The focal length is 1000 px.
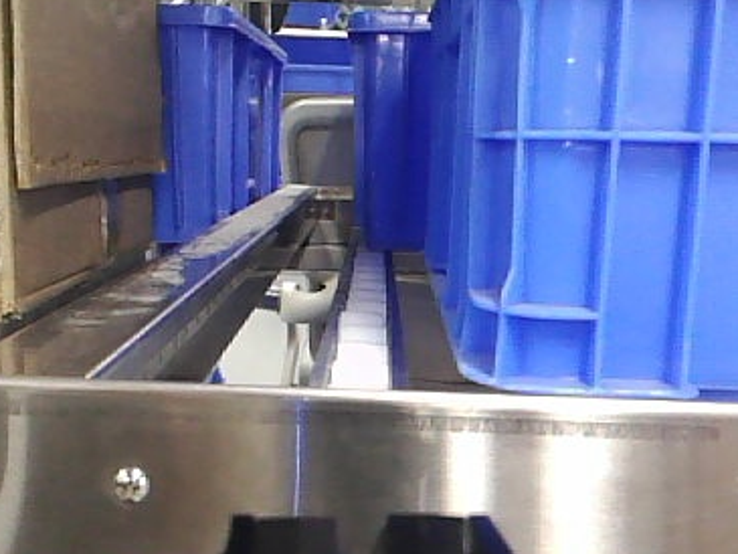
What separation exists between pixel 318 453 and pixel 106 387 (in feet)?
0.186

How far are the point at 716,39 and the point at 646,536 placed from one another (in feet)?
0.445

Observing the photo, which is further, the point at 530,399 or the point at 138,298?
the point at 138,298

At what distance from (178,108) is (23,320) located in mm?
312

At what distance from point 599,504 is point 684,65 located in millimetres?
124

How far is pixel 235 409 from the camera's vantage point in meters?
0.253

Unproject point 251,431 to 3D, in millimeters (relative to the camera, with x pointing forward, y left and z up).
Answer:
(256, 30, -40)

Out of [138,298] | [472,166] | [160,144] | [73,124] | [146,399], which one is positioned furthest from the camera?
[160,144]

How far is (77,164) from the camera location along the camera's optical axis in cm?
48.7

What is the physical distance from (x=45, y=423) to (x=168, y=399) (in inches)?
1.29

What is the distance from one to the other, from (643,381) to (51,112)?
0.289 meters

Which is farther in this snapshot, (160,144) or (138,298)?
(160,144)

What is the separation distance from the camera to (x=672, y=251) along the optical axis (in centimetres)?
29.0

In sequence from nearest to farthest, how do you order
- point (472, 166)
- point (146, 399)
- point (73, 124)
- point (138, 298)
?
point (146, 399) → point (472, 166) → point (138, 298) → point (73, 124)

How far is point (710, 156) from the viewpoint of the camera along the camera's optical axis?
0.934ft

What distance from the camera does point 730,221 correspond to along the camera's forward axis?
0.945ft

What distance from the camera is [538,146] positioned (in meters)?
0.290

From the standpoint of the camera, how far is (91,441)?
25.5 centimetres

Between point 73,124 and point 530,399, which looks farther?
point 73,124

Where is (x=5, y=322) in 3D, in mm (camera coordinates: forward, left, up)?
(415, 152, -19)

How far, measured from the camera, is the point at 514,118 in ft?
0.957

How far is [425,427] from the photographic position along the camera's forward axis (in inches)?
10.45

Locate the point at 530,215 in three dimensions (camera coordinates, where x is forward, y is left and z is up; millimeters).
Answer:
(294, -47, 18)
